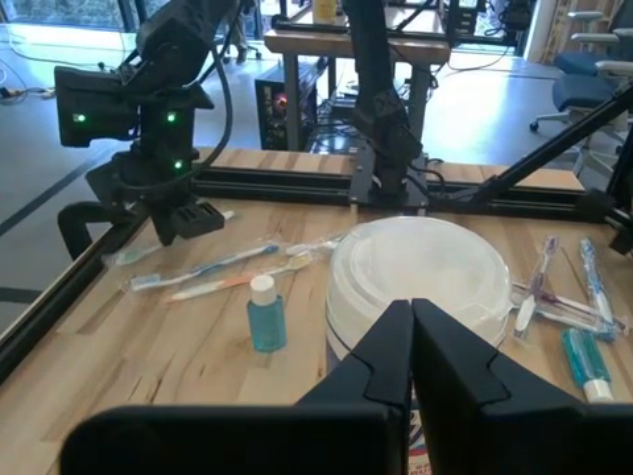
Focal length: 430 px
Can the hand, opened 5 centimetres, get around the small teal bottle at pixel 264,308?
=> Yes.
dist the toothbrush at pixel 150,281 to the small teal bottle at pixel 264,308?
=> The distance separating the toothbrush at pixel 150,281 and the small teal bottle at pixel 264,308 is roughly 20.8 centimetres.
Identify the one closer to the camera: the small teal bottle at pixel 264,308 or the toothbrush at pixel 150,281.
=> Of the small teal bottle at pixel 264,308 and the toothbrush at pixel 150,281, the lower depth value goes to the small teal bottle.
